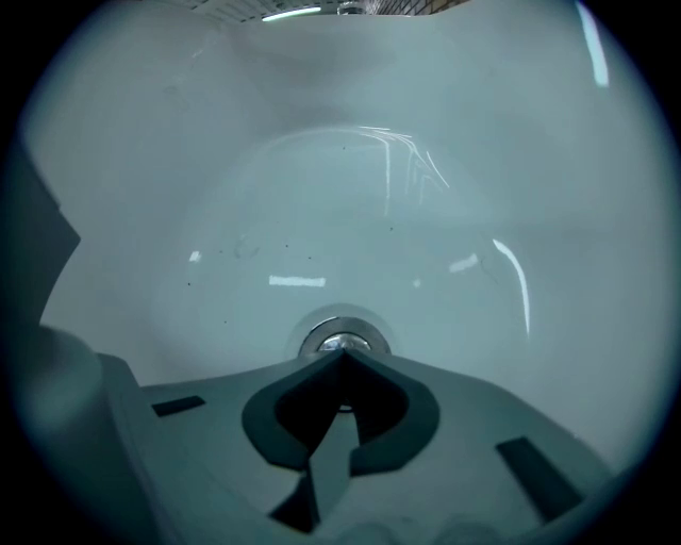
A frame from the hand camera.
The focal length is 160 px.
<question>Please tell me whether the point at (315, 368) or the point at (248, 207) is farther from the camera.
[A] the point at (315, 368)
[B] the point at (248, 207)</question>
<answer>B</answer>
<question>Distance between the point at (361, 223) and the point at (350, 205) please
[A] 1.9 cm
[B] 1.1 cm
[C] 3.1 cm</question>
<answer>C</answer>
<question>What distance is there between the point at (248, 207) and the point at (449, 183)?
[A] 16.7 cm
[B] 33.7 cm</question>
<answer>B</answer>
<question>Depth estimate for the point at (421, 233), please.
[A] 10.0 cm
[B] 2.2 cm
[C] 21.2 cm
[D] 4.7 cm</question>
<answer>C</answer>
